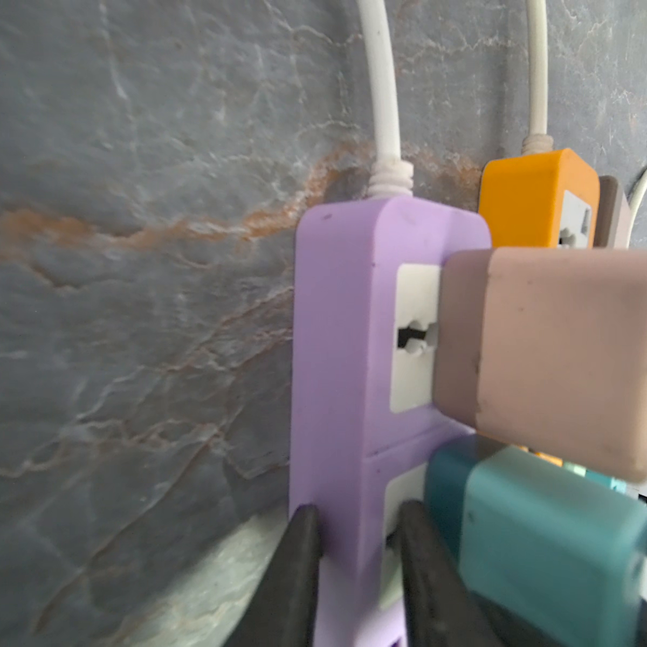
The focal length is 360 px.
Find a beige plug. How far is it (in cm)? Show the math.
Position in the image: (559, 356)
Edge pixels: (547, 452), (570, 249)
Apparent size = √((570 − 547)² + (452 − 249)²) = 204 px
True size ≈ 3.7 cm
Depth = focal length × true size ÷ apparent size = 360 × 3.7 ÷ 204 = 6.5 cm
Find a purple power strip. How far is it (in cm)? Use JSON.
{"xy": [358, 443], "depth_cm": 8.3}
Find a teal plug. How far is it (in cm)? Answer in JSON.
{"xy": [545, 537], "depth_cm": 7.5}
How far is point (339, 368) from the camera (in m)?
0.086
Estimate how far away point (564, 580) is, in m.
0.073
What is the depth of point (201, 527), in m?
0.092
